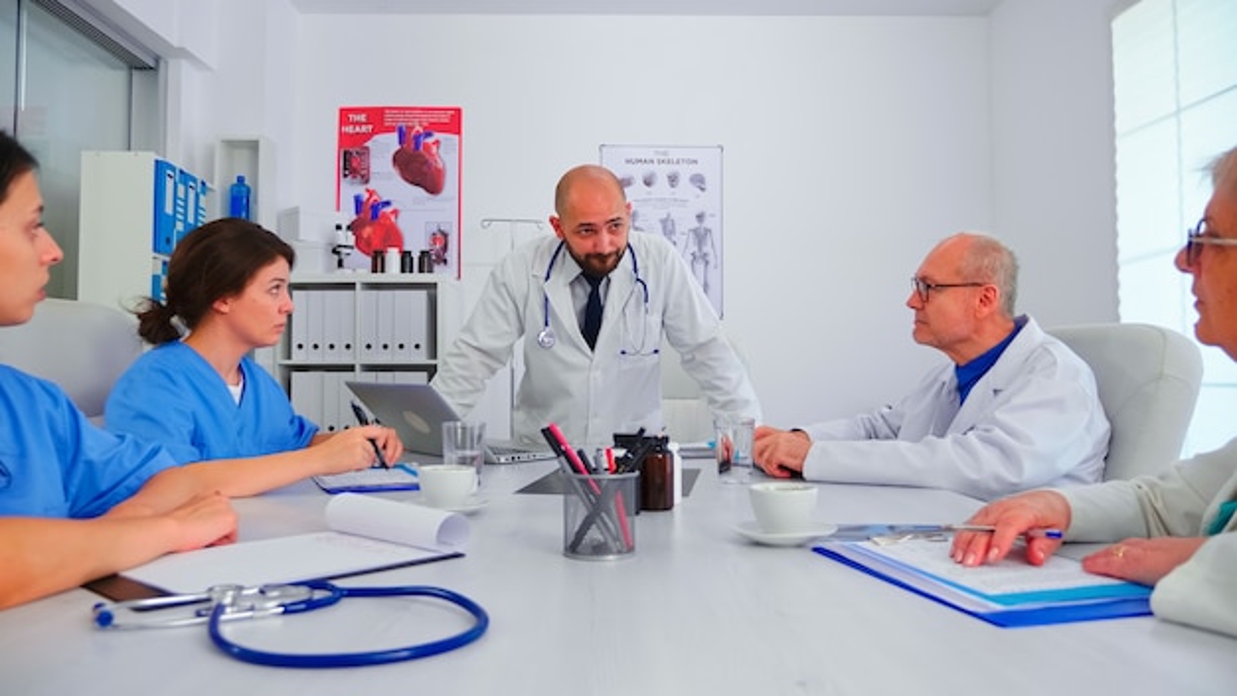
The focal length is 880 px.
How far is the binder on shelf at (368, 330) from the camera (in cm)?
358.2
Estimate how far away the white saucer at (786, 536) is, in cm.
97.8
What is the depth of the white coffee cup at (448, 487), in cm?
118.3
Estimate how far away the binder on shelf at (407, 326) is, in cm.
359.4
